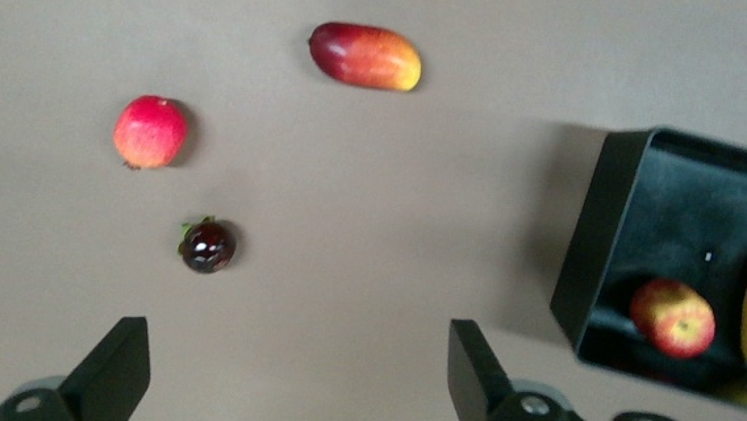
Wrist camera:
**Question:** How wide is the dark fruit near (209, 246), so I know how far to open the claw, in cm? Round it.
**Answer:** Around 6 cm across.

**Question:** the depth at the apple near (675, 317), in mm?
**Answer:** Somewhere near 513 mm.

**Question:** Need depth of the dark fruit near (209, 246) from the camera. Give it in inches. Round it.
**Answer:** Approximately 22 in.

